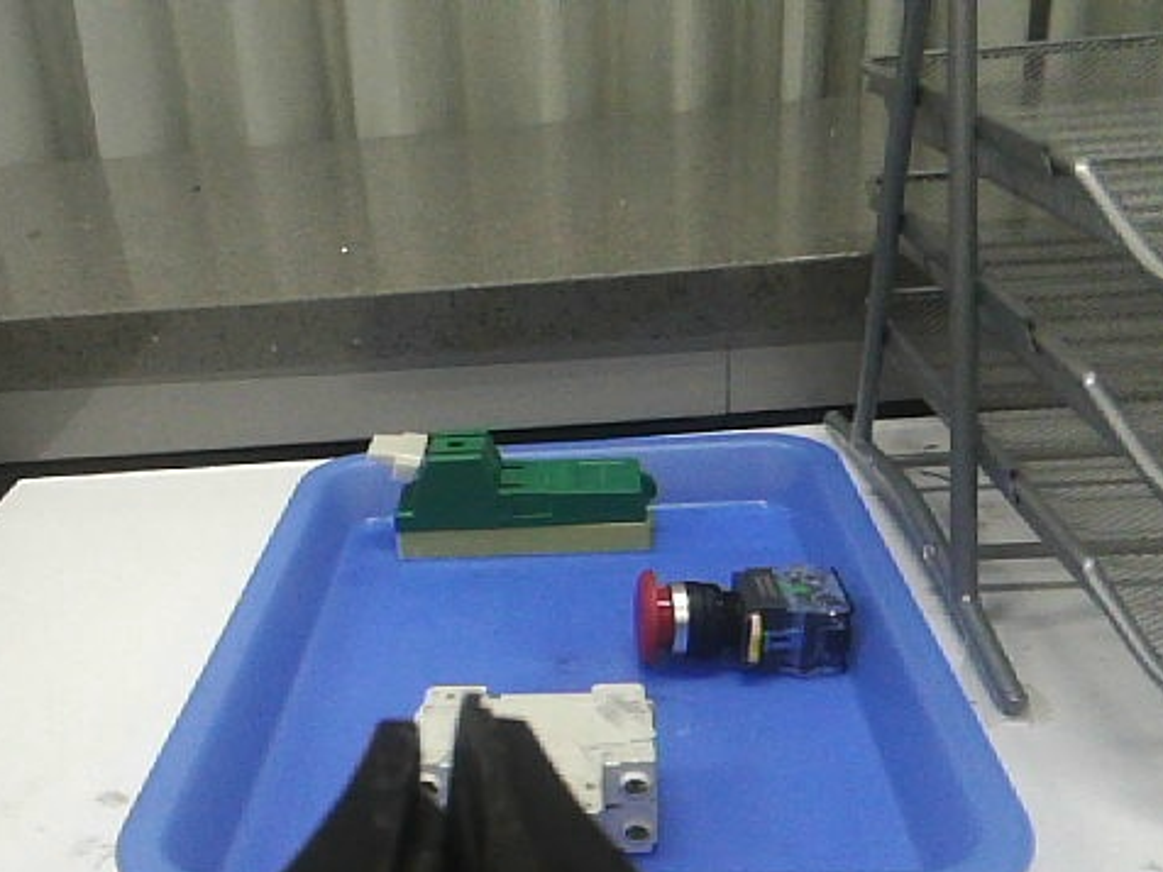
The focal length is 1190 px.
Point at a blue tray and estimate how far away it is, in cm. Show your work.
Location: (849, 799)
Opposite edges: (199, 680), (954, 680)
Size in the image = 954 - 199 = 755 px
Actual size ≈ 25.8 cm
Distance = focal length · actual size / size in the image = 1190 · 25.8 / 755 = 40.7 cm
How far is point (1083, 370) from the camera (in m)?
0.364
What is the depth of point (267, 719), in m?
0.446
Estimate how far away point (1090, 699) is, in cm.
42.7
